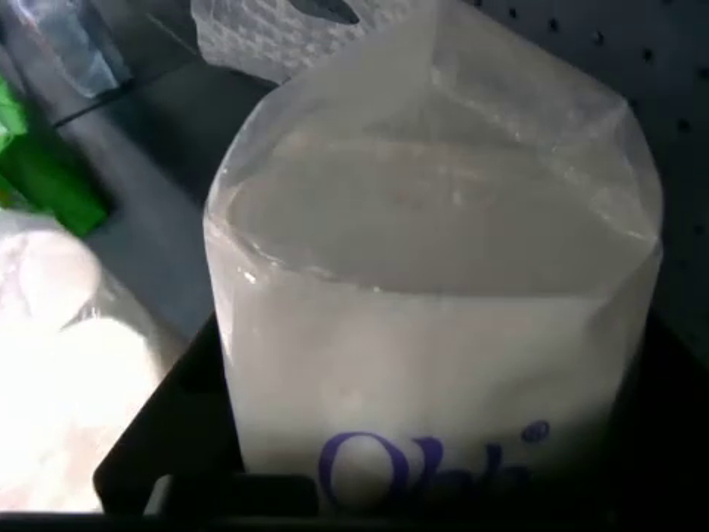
[request] Depth to the point at column 39, row 491, please.
A) 7.7 cm B) 16.8 cm C) 36.9 cm
[reply] B)
[request] For this photo, is the point at column 50, row 417 or the point at column 127, row 479 closer to the camera?
A) the point at column 50, row 417 B) the point at column 127, row 479
[reply] B)
[request] Which one's nearer, the point at column 192, row 166 or the point at column 0, row 311?
A) the point at column 0, row 311 B) the point at column 192, row 166
[reply] A)
[request] Is the camera closer to the point at column 104, row 312 than to the point at column 45, row 501?
A) No B) Yes
[reply] A)
